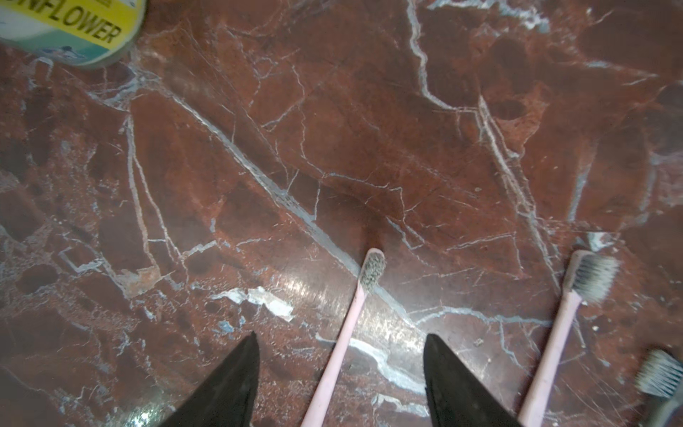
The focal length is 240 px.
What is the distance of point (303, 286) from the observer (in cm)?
14.7

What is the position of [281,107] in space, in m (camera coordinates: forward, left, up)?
(0.130, 0.032, 0.053)

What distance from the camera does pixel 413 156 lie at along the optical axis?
0.126 meters

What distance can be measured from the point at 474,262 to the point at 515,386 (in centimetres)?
7.8

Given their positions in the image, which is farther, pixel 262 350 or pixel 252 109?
pixel 262 350

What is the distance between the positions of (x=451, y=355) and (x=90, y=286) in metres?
0.229

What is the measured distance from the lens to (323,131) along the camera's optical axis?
0.425 feet

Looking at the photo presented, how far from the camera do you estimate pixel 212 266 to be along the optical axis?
0.152 meters

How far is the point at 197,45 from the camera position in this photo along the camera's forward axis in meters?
0.130

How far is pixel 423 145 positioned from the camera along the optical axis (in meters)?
0.125

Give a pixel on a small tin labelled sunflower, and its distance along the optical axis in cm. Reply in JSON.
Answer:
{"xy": [70, 30], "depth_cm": 11.2}

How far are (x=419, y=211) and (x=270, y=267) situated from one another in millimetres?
94

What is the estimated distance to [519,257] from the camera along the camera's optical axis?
12.9cm

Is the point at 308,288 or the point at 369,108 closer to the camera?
the point at 369,108

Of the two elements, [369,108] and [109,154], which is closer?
[369,108]

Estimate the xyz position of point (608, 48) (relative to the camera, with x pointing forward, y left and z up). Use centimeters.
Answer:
(10.8, -12.2, 7.0)

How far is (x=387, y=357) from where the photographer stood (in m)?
0.149

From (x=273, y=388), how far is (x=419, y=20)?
22.1cm
